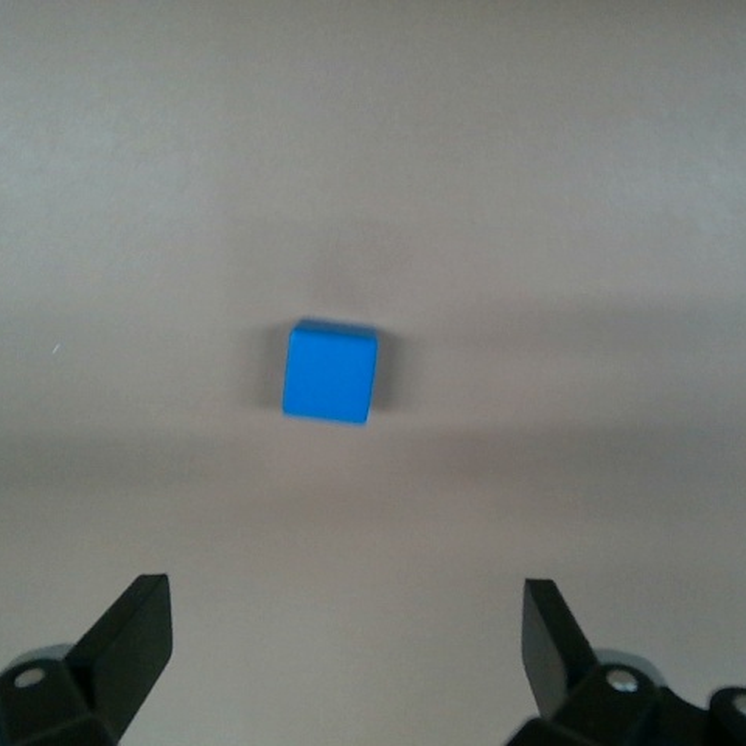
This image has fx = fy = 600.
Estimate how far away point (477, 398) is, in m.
0.393
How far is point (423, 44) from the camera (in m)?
0.341
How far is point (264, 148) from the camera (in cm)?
35.2
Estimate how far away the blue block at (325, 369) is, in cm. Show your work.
Real size ≈ 4.9 cm
Endpoints: (286, 365), (373, 376)
Size in the image = √((373 − 286)² + (376 − 365)²) = 88 px
Distance from the camera = focal length × real size ÷ size in the image = 600 × 4.9 ÷ 88 = 33.4 cm
